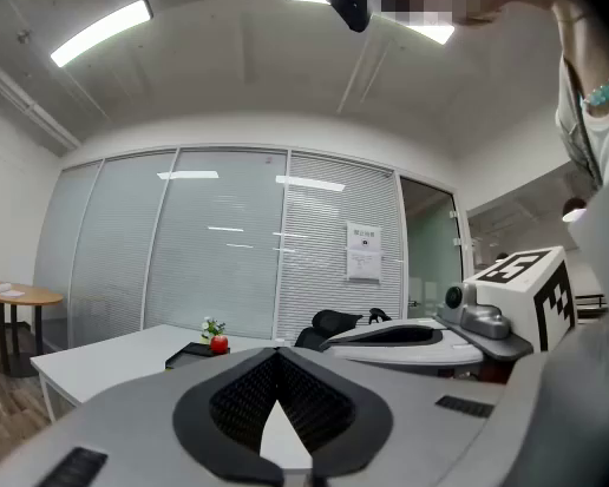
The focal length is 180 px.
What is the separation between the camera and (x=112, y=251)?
3.585ft

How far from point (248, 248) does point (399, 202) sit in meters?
1.46

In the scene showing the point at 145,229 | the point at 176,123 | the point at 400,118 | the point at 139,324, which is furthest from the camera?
the point at 400,118

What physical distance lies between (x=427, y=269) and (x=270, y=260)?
1782 mm

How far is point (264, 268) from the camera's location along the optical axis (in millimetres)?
1314

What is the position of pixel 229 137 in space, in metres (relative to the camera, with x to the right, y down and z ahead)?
(-0.716, -1.089, 1.561)

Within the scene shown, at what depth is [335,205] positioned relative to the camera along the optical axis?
1.55m

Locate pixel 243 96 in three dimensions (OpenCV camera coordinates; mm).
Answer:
(-659, -1805, 1749)

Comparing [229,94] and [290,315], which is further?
[229,94]

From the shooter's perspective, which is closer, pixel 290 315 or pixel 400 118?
pixel 290 315

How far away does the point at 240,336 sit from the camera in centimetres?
113.1

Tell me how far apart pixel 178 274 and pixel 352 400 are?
5.012ft

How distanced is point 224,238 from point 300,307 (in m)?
0.80

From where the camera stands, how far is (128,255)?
1.12m

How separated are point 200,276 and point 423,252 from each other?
2.32 meters

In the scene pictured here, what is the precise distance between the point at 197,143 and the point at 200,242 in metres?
1.06

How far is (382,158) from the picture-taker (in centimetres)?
178.4

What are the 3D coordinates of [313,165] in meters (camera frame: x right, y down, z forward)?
(0.095, -0.731, 1.627)

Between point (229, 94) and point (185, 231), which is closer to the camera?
point (185, 231)

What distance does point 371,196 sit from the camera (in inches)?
64.81

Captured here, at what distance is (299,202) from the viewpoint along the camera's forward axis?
1499mm

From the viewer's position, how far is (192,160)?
1.45 m

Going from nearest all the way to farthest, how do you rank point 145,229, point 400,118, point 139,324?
point 139,324 → point 145,229 → point 400,118
